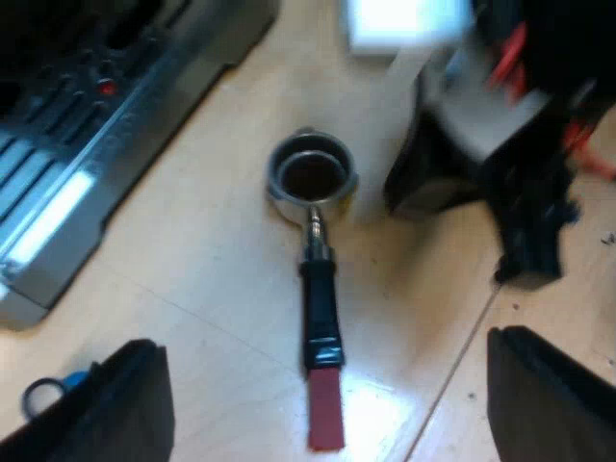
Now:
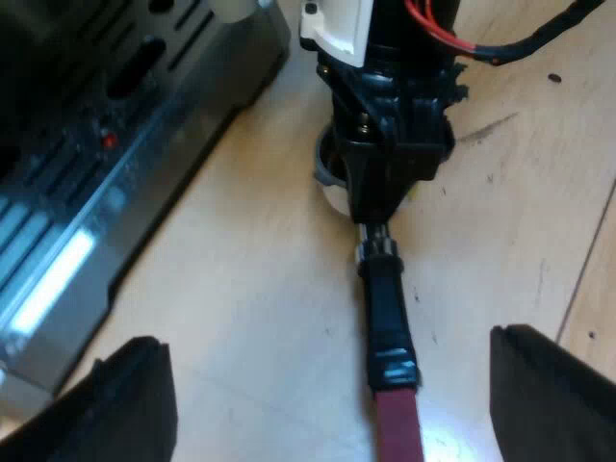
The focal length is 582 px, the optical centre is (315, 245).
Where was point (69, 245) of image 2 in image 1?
[69, 184]
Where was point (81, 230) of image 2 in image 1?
[80, 170]
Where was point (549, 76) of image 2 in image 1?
hidden
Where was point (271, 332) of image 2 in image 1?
[242, 276]
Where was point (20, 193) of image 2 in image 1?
[21, 131]
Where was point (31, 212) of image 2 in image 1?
[32, 149]
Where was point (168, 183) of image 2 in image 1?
[159, 133]
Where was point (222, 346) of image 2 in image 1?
[198, 284]
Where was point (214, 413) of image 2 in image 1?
[187, 340]
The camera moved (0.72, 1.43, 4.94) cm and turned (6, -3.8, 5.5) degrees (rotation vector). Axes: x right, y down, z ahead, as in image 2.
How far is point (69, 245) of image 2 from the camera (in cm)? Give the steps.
In image 1: (69, 184)
Lens distortion: small
Without the rotation = (69, 184) rotated by (-6, 3.8, -5.5) degrees = (112, 267)
Shift in x = 112 − 69 = 43 px
Pixels from centre = 112 − 315 = -203 px
Depth = (focal length × move right − pixels from centre × move ahead) ÷ shift = (582 × 0.72 − (-203) × 4.94) ÷ 43 = (419.04 − (-1002.82)) ÷ 43 = 1421.86 ÷ 43 = 33.1 cm
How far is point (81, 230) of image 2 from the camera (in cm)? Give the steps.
In image 1: (80, 170)
Lens distortion: small
Without the rotation = (80, 170) rotated by (-6, 3.8, -5.5) degrees = (122, 253)
Shift in x = 122 − 81 = 41 px
Pixels from centre = 122 − 315 = -193 px
Depth = (focal length × move right − pixels from centre × move ahead) ÷ shift = (582 × 0.72 − (-193) × 4.94) ÷ 41 = (419.04 − (-953.42)) ÷ 41 = 1372.46 ÷ 41 = 33.5 cm
